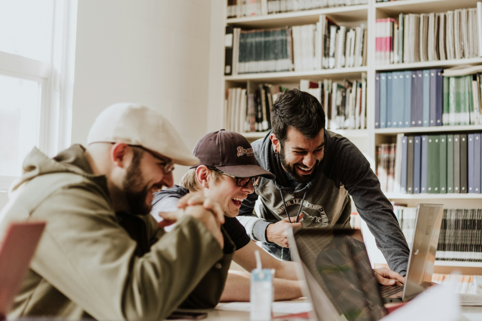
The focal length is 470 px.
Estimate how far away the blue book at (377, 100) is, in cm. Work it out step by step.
Edge pixels: (377, 72), (377, 128)
Physical span ≈ 33.9 cm
Span in pixels = 128 - 72 = 56 px
Distance from the camera = focal length × physical span / span in pixels = 470 × 33.9 / 56 = 284.5 cm
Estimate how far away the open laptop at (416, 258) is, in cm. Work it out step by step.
Edge pixels: (440, 204), (396, 298)
Physical span ≈ 31.0 cm
Span in pixels = √((440 - 396)² + (298 - 204)²) = 104 px
Distance from the camera = focal length × physical span / span in pixels = 470 × 31.0 / 104 = 140.1 cm
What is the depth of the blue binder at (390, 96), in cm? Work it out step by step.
Edge pixels: (390, 72), (390, 127)
Physical span ≈ 33.4 cm
Span in pixels = 127 - 72 = 55 px
Distance from the camera = focal length × physical span / span in pixels = 470 × 33.4 / 55 = 285.4 cm
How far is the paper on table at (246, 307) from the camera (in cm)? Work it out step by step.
Edge pixels: (214, 308), (311, 305)
Physical span ≈ 26.2 cm
Span in pixels = √((311 - 214)² + (308 - 305)²) = 97 px
Distance from the camera = focal length × physical span / span in pixels = 470 × 26.2 / 97 = 126.9 cm
